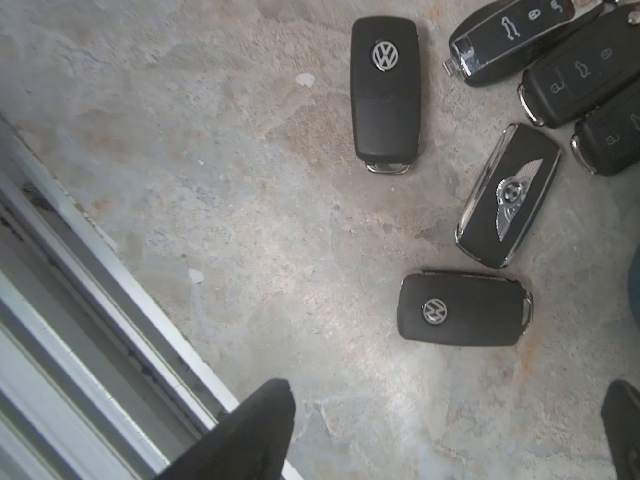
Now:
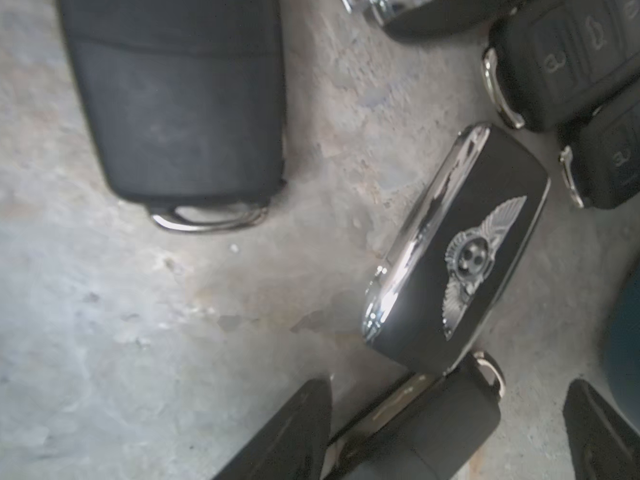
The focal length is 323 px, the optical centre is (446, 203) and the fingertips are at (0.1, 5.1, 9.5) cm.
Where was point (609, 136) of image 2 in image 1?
[600, 126]
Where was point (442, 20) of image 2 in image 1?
[493, 74]
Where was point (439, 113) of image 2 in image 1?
[496, 122]
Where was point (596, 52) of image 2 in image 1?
[583, 79]
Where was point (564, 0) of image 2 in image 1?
[560, 55]
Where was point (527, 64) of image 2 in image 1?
[542, 90]
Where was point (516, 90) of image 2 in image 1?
[536, 104]
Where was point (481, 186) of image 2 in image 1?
[514, 154]
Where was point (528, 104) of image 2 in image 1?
[546, 111]
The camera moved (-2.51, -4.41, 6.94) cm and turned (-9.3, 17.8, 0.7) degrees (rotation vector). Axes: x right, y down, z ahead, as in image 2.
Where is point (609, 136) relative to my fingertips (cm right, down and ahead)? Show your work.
In image 1: (600, 126)
Lens distortion: small
Corrected for the turn = (600, 126) rotated by (9.3, -17.8, -0.7) degrees = (493, 76)
Disparity in x = 493 - 609 = -116 px
Pixels from centre = 493 - 446 = 47 px
Depth = (focal length × move right - pixels from centre × move ahead) / disparity = (323 × (-2.51) - 47 × 6.94) / (-116) = (-810.73 - 326.18) / (-116) = -1136.91 / (-116) = 9.8 cm
Right of the camera = (x - centre x) × depth / focal length = (609 - 446) × 9.8 / 323 = 4.9 cm
Down from the camera = (y - centre y) × depth / focal length = (136 - 203) × 9.8 / 323 = -2.0 cm
From the fingertips = (right, down, depth) - fingertips = (4.9, -2.0, 9.8) - (0.1, 5.1, 9.5) = (4.8, -7.1, 0.3) cm
Between the fingers? no
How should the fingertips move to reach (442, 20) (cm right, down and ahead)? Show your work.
In image 1: (493, 74)
Lens distortion: small
Corrected for the turn = (493, 74) rotated by (9.3, -17.8, -0.7) degrees = (389, 7)
Disparity in x = 389 - 442 = -53 px
Pixels from centre = 389 - 446 = -57 px
Depth = (focal length × move right - pixels from centre × move ahead) / disparity = (323 × (-2.51) - (-57) × 6.94) / (-53) = (-810.73 - (-395.58)) / (-53) = -415.15 / (-53) = 7.8 cm
Right of the camera ≈ -0.1 cm
Down from the camera ≈ -4.2 cm
From the fingertips = (right, down, depth) - fingertips = (-0.1, -4.2, 7.8) - (0.1, 5.1, 9.5) = (-0.2, -9.3, -1.7) cm
Between the fingers? no
